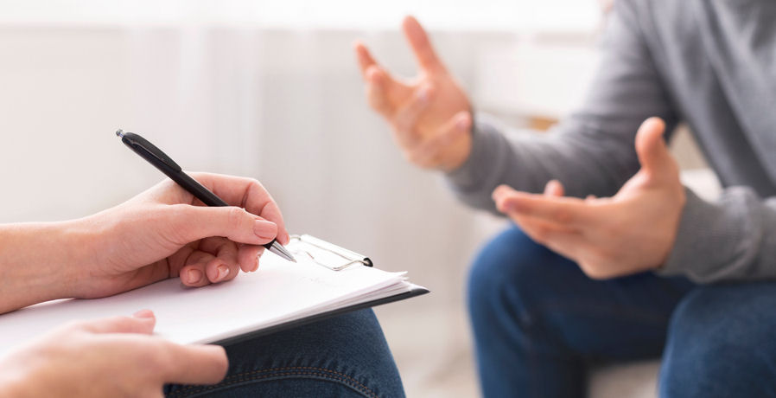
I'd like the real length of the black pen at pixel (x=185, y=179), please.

Around 138 millimetres.

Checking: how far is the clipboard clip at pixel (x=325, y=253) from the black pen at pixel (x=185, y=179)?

Around 106 millimetres.

